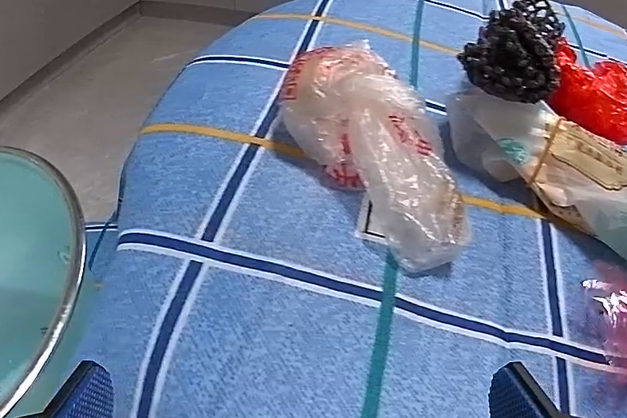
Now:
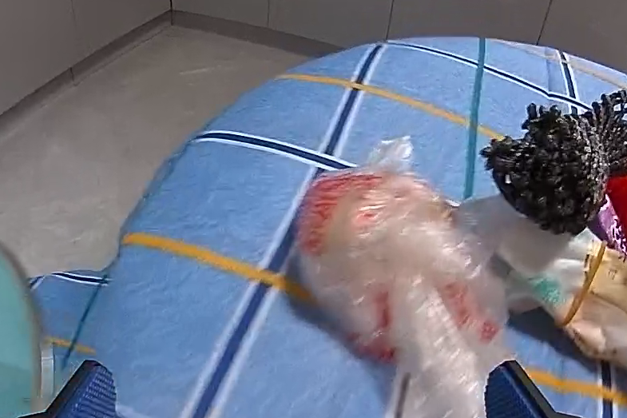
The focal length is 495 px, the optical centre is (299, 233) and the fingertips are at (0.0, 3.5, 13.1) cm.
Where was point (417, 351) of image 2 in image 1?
[373, 168]
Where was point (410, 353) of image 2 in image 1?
[368, 171]
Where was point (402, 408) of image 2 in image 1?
[369, 221]
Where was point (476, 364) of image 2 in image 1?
[416, 173]
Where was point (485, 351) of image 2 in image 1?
[421, 163]
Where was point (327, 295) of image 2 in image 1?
[301, 132]
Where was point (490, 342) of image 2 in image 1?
[426, 156]
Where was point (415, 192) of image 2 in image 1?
[363, 56]
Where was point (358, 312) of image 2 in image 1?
[326, 143]
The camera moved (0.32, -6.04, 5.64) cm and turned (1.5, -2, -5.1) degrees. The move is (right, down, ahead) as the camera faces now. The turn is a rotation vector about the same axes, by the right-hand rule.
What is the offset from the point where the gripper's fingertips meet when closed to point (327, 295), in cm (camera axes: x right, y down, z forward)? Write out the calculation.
Same point in image 1: (301, 132)
Lens distortion: small
Without the rotation = (301, 132) rotated by (-1.5, 2, 5.1) degrees = (327, 147)
Disparity in y = 147 - 295 = -148 px
Pixels from centre = 147 - 233 = -86 px
Depth = (focal length * move down - pixels from centre * move ahead) / disparity = (495 * (-6.04) - (-86) * 5.64) / (-148) = (-2989.8 - (-485.04)) / (-148) = -2504.76 / (-148) = 16.9 cm
Right of the camera = (x - centre x) * depth / focal length = (327 - 299) * 16.9 / 495 = 1.0 cm
Down from the camera = (y - centre y) * depth / focal length = (295 - 233) * 16.9 / 495 = 2.1 cm
Offset = (right, down, depth) - fingertips = (1.0, 2.1, 16.9) - (0.0, 3.5, 13.1) = (1.0, -1.4, 3.8) cm
Between the fingers? no
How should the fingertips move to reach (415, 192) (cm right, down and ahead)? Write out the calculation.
Same point in image 1: (363, 56)
Lens distortion: too large to triangulate
Depth by eye ~ 16.4 cm
Right of the camera = (x - centre x) * depth / focal length = (415 - 299) * 16.4 / 495 = 3.8 cm
Down from the camera = (y - centre y) * depth / focal length = (192 - 233) * 16.4 / 495 = -1.4 cm
Offset = (right, down, depth) - fingertips = (3.8, -1.4, 16.4) - (0.0, 3.5, 13.1) = (3.8, -4.9, 3.3) cm
Between the fingers? no
